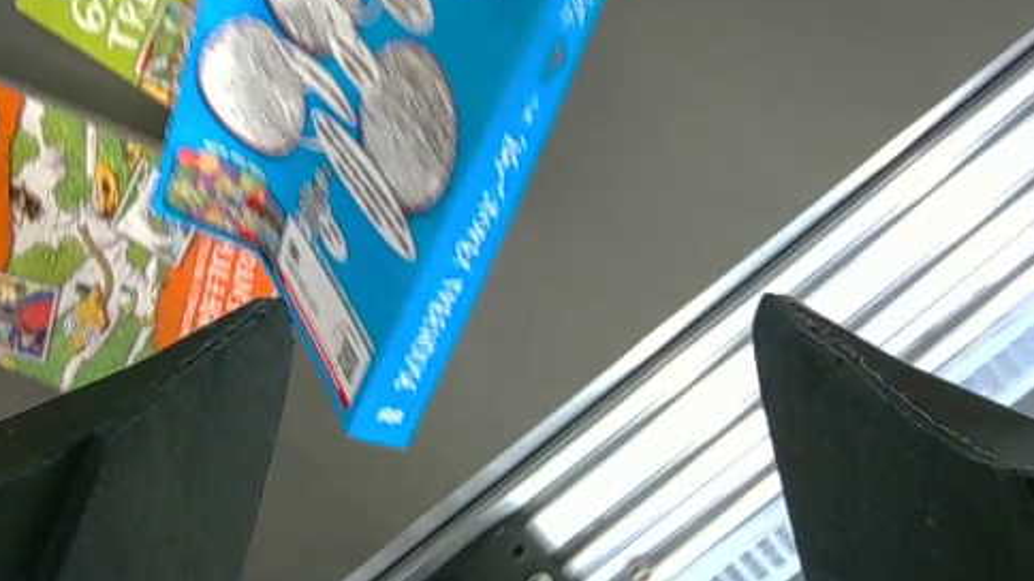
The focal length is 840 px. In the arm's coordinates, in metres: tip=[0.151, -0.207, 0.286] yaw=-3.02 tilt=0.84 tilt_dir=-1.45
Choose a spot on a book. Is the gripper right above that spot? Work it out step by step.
Book: pixel (22, 248)
Going straight down, the gripper lands at: (526, 228)
Offset right in the image ≈ -0.247 m
Offset up in the image ≈ -0.008 m
Image right, in the arm's axes = (cos(yaw), sin(yaw)) = (cos(-3.02), sin(-3.02)) = (-0.993, -0.121)
Image up, in the arm's axes = (-sin(yaw), cos(yaw)) = (0.121, -0.993)
Move = offset right × image right + offset up × image up = -0.247 × (-0.993, -0.121) + (-0.008) × (0.121, -0.993) = (0.244, 0.038) m
New position = tip + move = (0.151, -0.207) + (0.244, 0.038) = (0.395, -0.169) m
Length of the move = √(0.244² + 0.038²) = 0.247 m
Lined up (within 0.02 m)? 0.247 ≥ 0.02, so no
